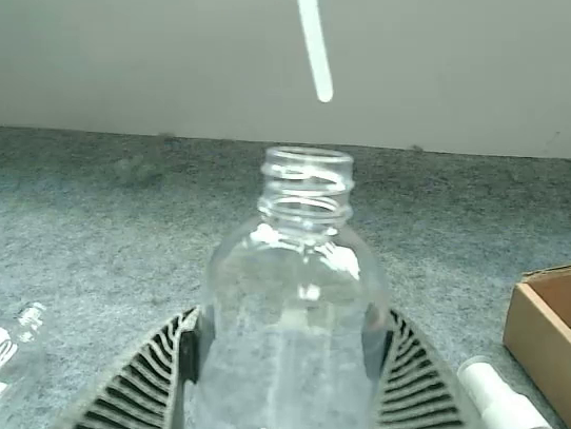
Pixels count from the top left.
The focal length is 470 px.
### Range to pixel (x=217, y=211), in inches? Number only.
14.5

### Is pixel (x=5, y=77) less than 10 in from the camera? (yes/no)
no

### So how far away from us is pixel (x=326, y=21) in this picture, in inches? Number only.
15.6

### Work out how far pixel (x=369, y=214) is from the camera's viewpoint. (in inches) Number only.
13.9

